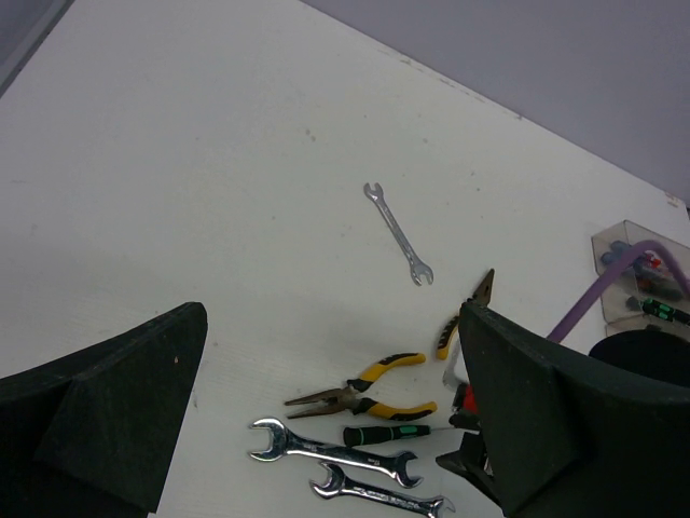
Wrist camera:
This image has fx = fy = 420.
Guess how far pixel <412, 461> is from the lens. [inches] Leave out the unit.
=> 16.9
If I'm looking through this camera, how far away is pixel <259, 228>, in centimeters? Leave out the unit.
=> 45.8
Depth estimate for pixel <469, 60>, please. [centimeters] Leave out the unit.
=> 66.9
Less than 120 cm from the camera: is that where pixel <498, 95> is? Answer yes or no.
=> yes
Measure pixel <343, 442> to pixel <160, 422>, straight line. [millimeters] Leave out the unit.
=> 326
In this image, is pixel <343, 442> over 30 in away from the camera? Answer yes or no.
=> no
